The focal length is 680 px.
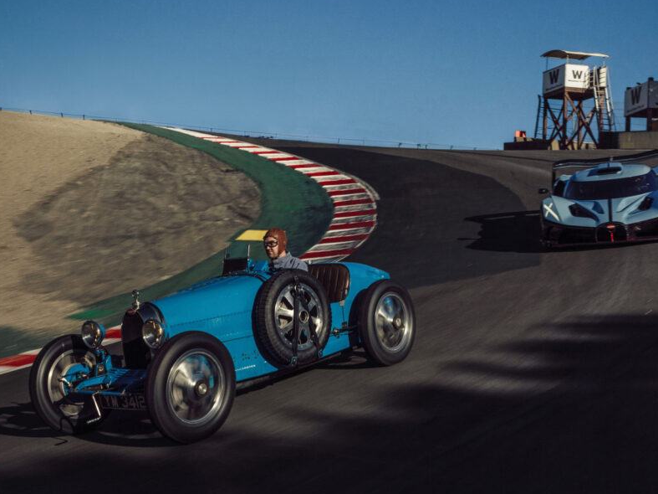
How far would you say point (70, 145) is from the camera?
2619cm

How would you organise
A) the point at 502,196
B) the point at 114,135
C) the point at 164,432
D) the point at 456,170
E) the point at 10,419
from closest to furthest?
the point at 164,432 < the point at 10,419 < the point at 502,196 < the point at 456,170 < the point at 114,135

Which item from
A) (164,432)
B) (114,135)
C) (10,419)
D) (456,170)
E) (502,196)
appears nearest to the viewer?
(164,432)

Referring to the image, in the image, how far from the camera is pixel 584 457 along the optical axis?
3740 mm

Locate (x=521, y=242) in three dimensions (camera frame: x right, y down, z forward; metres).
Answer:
(3.51, -0.08, 12.36)

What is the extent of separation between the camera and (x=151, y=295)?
36.0ft

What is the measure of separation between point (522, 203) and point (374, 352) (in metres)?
11.4

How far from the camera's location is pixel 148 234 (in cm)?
1498

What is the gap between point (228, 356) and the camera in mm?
4728

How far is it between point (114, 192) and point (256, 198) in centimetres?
389

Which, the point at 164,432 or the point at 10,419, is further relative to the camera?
the point at 10,419

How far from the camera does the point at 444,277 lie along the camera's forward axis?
33.1 ft

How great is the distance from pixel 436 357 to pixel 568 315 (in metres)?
2.00

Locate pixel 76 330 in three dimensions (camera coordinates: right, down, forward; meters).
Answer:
(-3.41, 1.12, 9.25)

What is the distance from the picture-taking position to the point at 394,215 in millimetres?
16063

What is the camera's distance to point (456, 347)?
644cm

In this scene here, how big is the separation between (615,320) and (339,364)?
2944 millimetres

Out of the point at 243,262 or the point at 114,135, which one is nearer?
the point at 243,262

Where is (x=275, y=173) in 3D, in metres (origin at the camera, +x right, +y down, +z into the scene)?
(-1.73, -2.37, 21.96)

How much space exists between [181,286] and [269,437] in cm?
719

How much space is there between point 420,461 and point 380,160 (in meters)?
22.7

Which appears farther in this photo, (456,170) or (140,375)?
(456,170)

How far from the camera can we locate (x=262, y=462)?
4.06 metres
